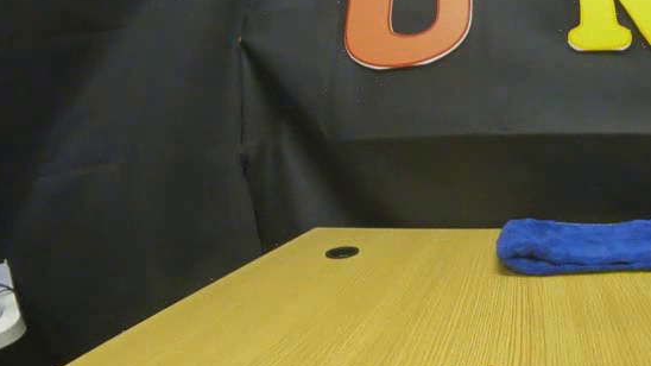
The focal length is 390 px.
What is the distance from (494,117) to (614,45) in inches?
10.23

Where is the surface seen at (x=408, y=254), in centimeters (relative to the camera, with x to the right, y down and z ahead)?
(12.5, 12.7, 56.8)

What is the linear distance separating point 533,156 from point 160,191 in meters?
0.77

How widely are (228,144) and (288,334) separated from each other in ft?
2.09

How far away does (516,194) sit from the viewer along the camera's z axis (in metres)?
0.59

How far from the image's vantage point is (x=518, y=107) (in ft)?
1.86

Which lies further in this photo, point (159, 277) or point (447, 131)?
point (159, 277)

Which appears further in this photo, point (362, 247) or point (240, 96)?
point (240, 96)

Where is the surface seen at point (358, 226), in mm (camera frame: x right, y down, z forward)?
(69, 104, 805)

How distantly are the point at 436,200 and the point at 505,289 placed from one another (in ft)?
1.03

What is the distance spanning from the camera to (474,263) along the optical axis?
480 millimetres

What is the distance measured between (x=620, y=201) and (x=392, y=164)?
426 millimetres

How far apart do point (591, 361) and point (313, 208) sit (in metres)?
0.70

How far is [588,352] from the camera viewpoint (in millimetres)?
222

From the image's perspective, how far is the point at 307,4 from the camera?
821 mm

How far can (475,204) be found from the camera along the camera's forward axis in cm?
63.5

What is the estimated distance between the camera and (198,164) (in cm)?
86.5

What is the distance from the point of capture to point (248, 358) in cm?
32.8

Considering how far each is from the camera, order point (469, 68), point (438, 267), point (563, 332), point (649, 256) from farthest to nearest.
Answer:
point (469, 68)
point (438, 267)
point (649, 256)
point (563, 332)

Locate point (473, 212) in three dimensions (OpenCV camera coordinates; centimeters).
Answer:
(26.4, 5.9, 64.1)

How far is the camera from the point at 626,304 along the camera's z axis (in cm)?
27.1

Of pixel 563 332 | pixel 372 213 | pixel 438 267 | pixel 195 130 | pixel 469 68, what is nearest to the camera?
pixel 563 332

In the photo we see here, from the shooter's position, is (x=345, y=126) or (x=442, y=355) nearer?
(x=442, y=355)
